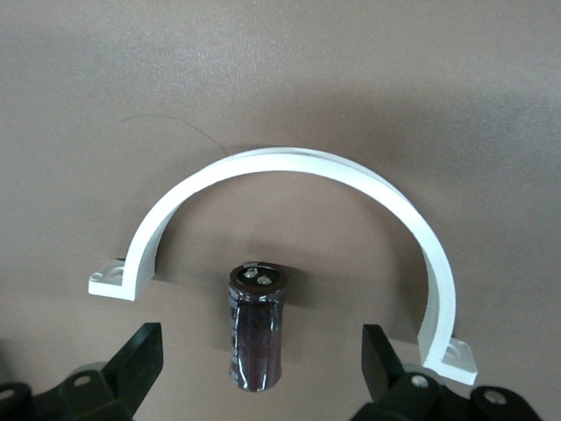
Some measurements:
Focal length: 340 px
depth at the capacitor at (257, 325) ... 6.4 in
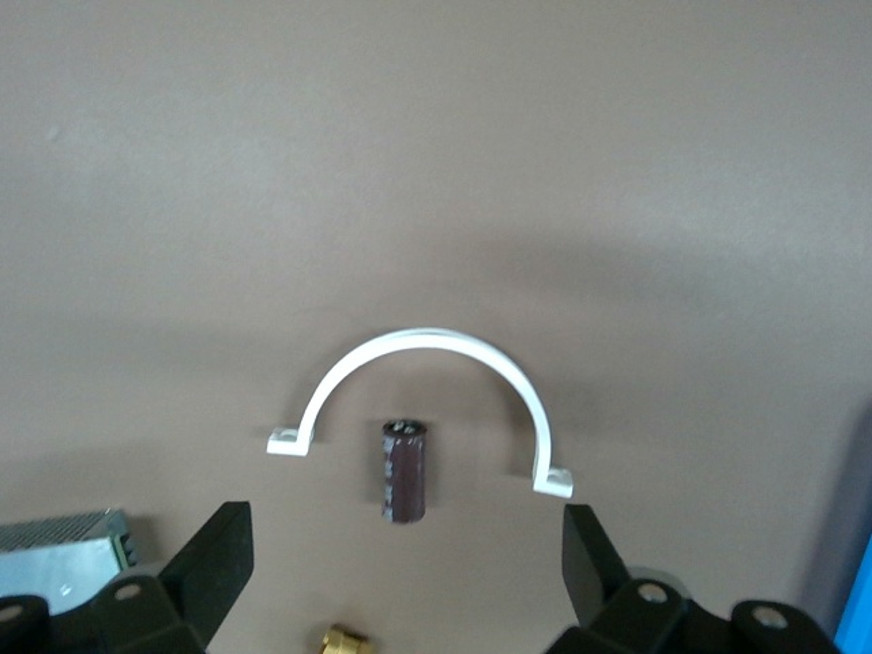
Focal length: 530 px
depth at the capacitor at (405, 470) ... 13.2 in
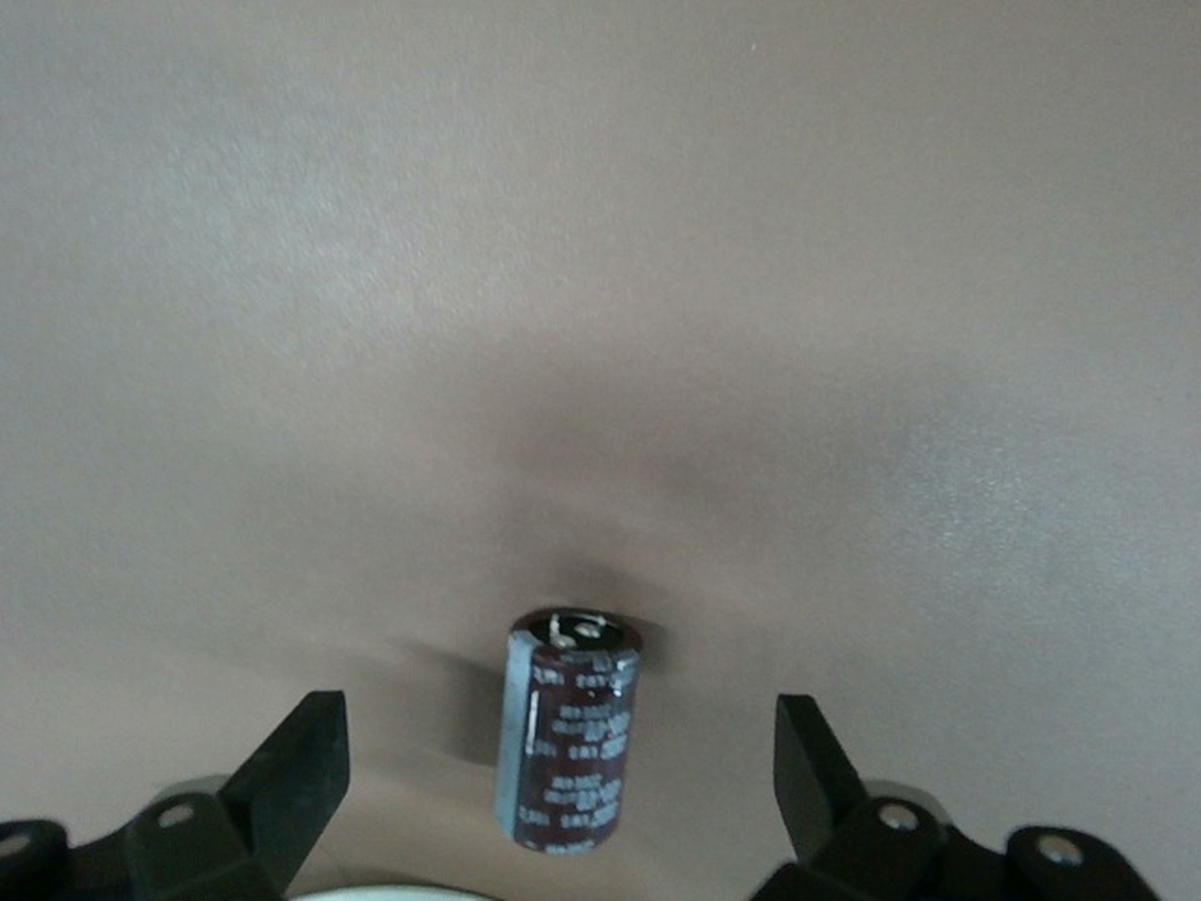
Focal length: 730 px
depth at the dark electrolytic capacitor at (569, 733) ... 6.1 in
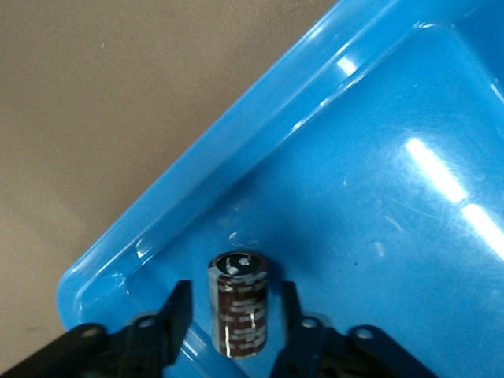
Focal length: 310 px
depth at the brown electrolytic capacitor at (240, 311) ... 5.7 in
